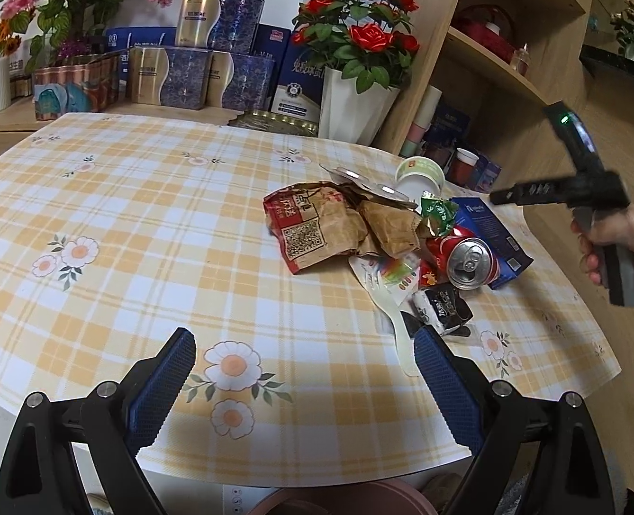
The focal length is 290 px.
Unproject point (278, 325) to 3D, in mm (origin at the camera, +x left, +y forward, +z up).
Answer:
(29, 219, -53)

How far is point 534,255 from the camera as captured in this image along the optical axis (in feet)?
1.76

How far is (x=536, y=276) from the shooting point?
1.480 feet

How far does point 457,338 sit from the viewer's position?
0.27 metres

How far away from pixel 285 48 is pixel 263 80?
0.396ft

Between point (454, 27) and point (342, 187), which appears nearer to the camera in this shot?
point (342, 187)

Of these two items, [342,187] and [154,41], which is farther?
[154,41]

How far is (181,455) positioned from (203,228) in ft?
0.69

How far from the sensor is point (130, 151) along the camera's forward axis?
345mm

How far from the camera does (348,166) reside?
20.51 inches

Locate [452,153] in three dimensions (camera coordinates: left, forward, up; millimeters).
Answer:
(-374, 702, 281)

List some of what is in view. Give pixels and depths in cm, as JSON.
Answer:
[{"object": "checked tablecloth", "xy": [162, 216], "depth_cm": 26.8}]

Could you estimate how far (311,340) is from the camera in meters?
0.22

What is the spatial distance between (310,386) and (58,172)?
0.40 m

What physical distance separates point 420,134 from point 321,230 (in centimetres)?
51.1

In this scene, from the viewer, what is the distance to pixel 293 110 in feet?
2.53

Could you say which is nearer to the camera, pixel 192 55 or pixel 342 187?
pixel 342 187

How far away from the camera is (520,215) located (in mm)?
701
